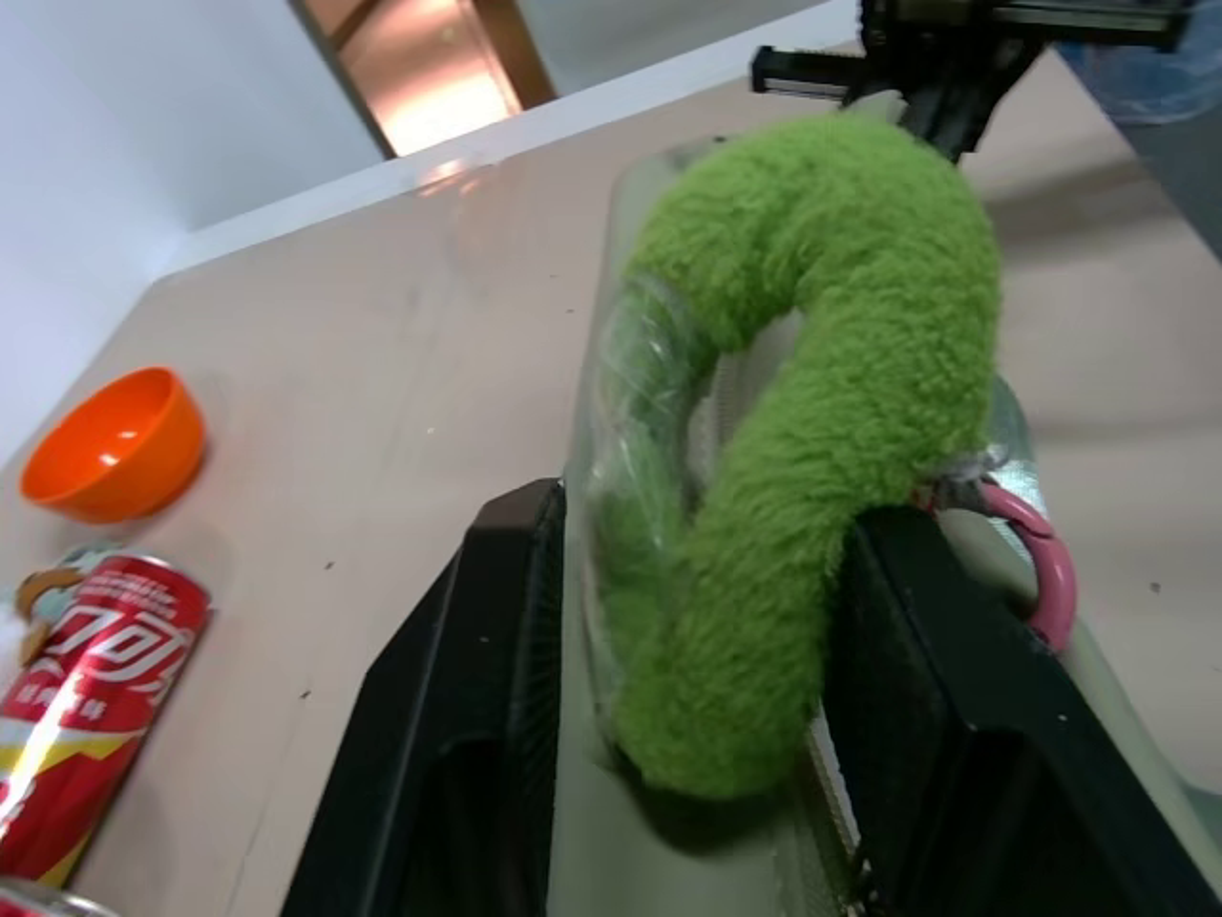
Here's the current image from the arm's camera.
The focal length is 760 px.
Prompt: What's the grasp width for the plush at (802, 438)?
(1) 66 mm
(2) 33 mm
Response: 2

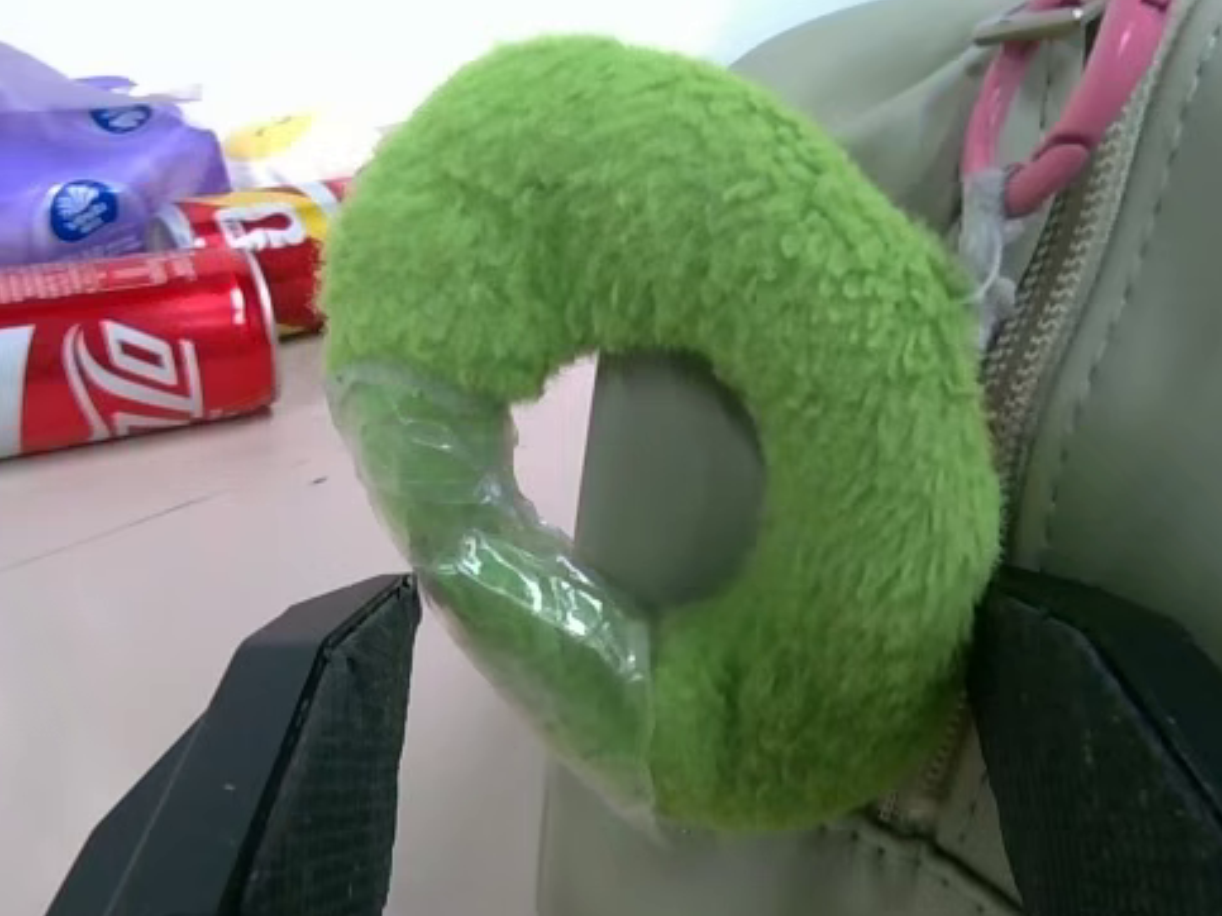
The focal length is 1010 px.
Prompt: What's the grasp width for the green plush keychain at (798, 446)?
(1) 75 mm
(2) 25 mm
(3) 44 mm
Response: 1

